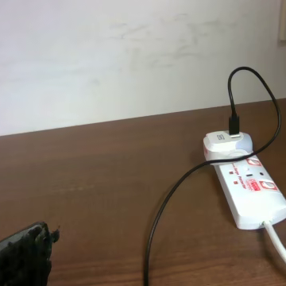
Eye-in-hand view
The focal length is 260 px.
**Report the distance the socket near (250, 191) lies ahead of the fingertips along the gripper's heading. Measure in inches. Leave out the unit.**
8.0

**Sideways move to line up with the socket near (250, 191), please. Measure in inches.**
3.7 to the right

